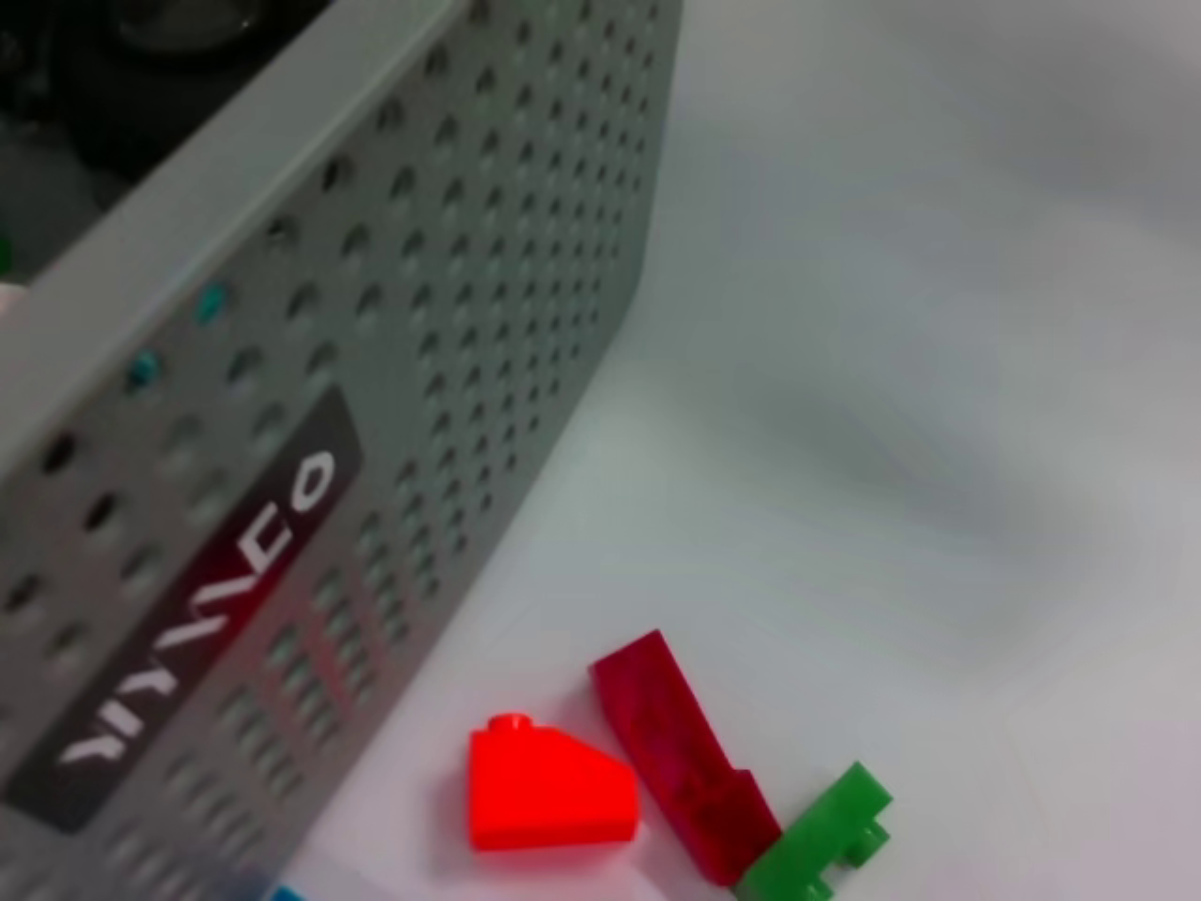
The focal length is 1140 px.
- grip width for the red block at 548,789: 2.2 centimetres
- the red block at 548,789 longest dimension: 3.2 centimetres
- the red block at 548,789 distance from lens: 21.4 centimetres
